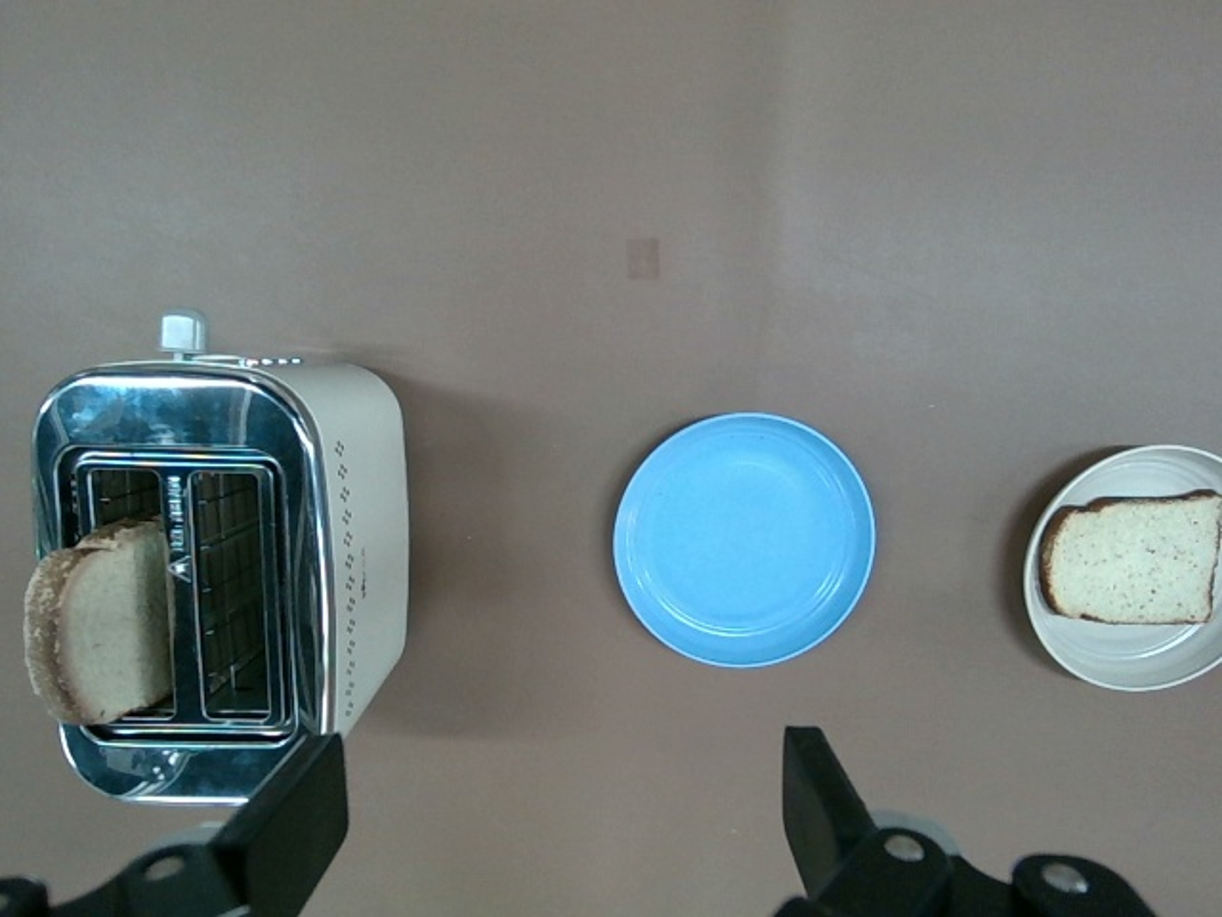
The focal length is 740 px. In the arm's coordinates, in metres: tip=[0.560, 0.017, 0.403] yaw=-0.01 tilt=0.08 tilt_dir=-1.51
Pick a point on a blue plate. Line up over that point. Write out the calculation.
Blue plate: at (745, 524)
Spot straight below the gripper: (601, 458)
Gap right in the picture: about 0.111 m
Gap up in the picture: about -0.054 m
Picture right, in the arm's axes = (cos(yaw), sin(yaw)) = (cos(-0.01), sin(-0.01)) = (1.000, -0.010)
Picture up, in the arm's axes = (-sin(yaw), cos(yaw)) = (0.010, 1.000)
Move = gap right * picture right + gap up * picture up = 0.111 * (1.000, -0.010) + (-0.054) * (0.010, 1.000) = (0.110, -0.055) m
Target = tip + move = (0.560, 0.017) + (0.110, -0.055) = (0.670, -0.038) m
Distance to move = sqrt(0.110^2 + (-0.055)^2) = 0.123 m
Lined up before moving (within 0.02 m)? 0.123 >= 0.02, so no
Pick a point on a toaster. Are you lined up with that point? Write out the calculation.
Toaster: at (264, 459)
Spot straight below the gripper: (601, 458)
Gap right in the picture: about -0.171 m
Gap up in the picture: about 0.032 m
Picture right, in the arm's axes = (cos(yaw), sin(yaw)) = (cos(-0.01), sin(-0.01)) = (1.000, -0.010)
Picture up, in the arm's axes = (-sin(yaw), cos(yaw)) = (0.010, 1.000)
Move = gap right * picture right + gap up * picture up = -0.171 * (1.000, -0.010) + 0.032 * (0.010, 1.000) = (-0.171, 0.034) m
Target = tip + move = (0.560, 0.017) + (-0.171, 0.034) = (0.389, 0.051) m
Distance to move = sqrt((-0.171)^2 + 0.034^2) = 0.174 m
Lined up (within 0.02 m)? 0.174 >= 0.02, so no
